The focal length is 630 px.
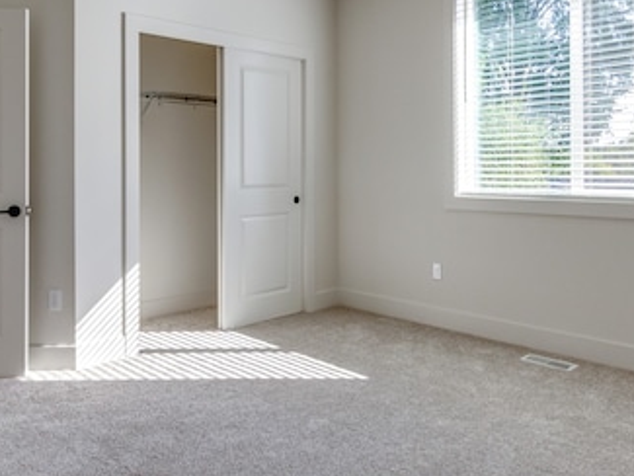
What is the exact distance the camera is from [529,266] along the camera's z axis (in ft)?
13.7

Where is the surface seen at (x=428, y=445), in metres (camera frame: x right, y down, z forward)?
(0.46, 0.86, 2.70)

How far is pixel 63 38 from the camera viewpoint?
11.7 ft

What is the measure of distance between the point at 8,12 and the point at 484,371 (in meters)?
3.38

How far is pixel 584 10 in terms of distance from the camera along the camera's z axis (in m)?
3.81

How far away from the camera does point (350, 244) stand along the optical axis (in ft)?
17.5

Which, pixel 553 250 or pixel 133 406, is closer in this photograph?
pixel 133 406

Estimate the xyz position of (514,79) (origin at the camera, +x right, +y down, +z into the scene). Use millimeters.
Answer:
(1331, -1083, 4217)

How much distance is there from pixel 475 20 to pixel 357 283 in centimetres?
227

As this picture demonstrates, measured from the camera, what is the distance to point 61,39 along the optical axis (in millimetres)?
3566

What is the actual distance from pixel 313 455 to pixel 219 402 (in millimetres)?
755

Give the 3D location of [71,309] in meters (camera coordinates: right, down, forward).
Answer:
(-1.45, 0.41, 3.70)

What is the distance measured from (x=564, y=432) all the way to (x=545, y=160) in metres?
1.87

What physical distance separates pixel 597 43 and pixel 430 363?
7.14ft

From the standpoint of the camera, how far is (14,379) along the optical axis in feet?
11.5

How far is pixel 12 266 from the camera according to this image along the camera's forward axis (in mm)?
3490

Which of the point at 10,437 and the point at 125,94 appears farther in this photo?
the point at 125,94

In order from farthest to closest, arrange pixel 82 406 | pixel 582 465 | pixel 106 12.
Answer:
1. pixel 106 12
2. pixel 82 406
3. pixel 582 465

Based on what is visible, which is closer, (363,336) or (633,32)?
(633,32)

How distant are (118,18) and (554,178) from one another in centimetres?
295

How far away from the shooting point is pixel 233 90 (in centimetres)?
450

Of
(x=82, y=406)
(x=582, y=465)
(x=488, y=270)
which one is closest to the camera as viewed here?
(x=582, y=465)

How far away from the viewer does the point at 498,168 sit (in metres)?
4.36
